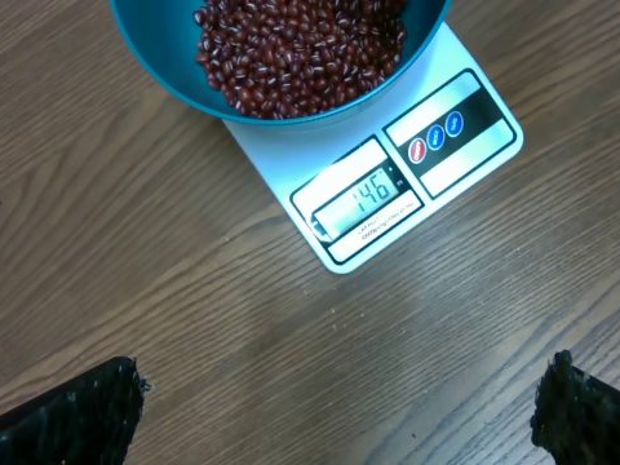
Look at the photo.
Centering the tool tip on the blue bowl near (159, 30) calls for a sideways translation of 4.0 in to the left.
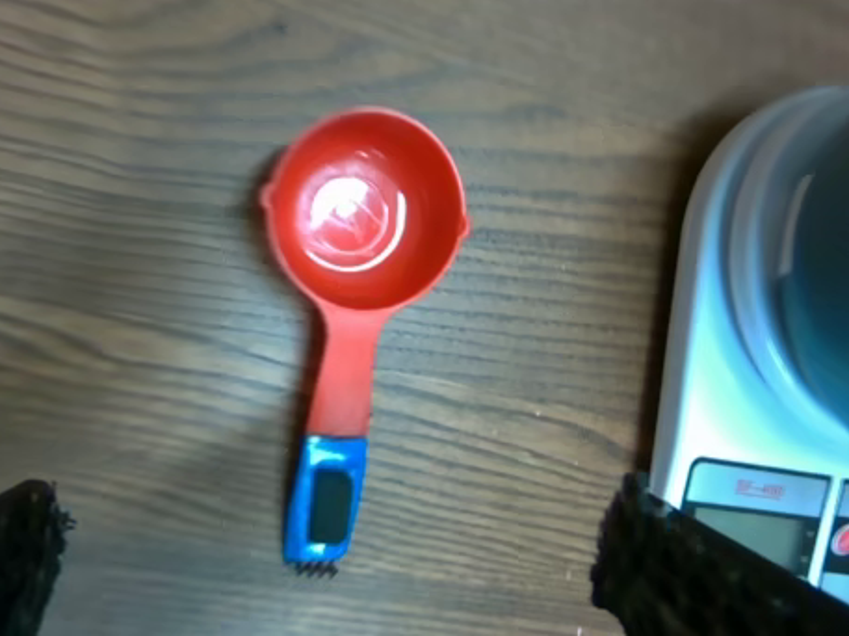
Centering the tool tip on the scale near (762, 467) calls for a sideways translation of 6.4 in to the right.
